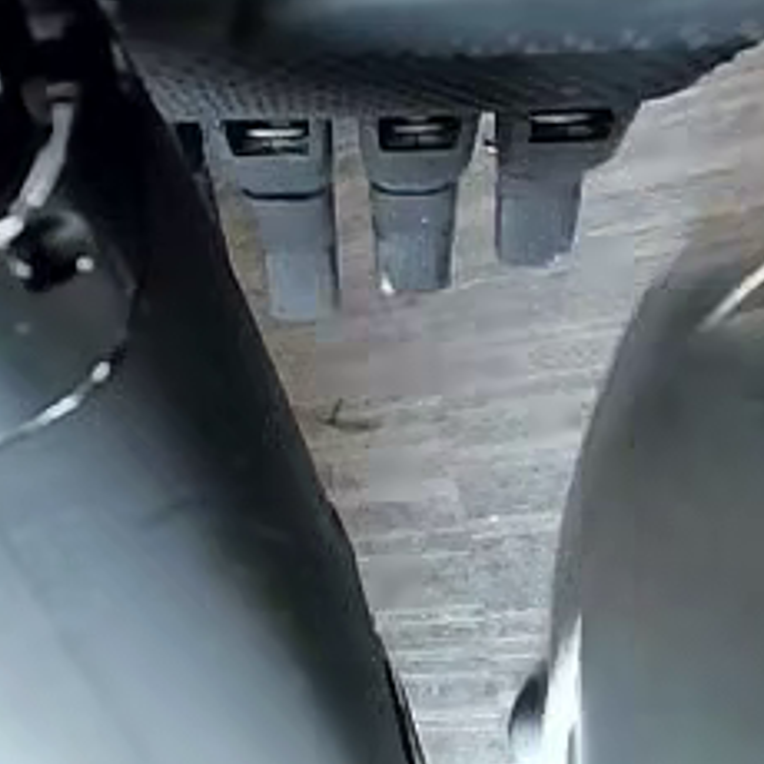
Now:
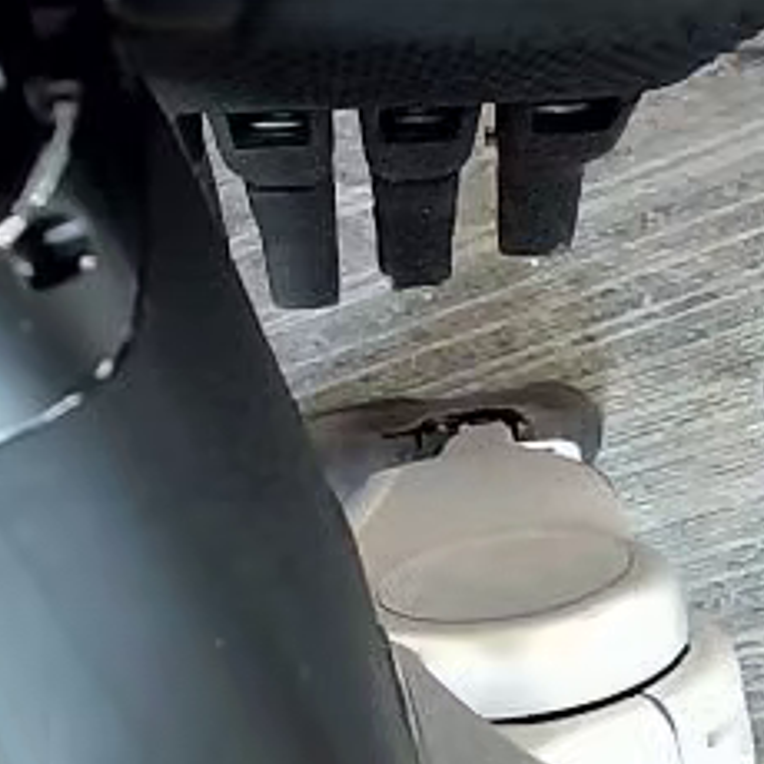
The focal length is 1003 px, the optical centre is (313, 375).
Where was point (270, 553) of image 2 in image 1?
on the gripper
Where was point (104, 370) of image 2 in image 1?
on the gripper
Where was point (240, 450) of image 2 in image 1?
on the gripper
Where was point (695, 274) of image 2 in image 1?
out of view
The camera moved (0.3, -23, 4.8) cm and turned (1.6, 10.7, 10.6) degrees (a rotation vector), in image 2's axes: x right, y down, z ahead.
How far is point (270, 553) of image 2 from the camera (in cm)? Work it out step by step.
Same point in image 1: it moves with the camera, so can't triangulate
Depth by eye ≈ 8.1 cm
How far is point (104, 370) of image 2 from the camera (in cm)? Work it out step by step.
Same point in image 1: it moves with the camera, so can't triangulate
Depth by eye ≈ 6.6 cm
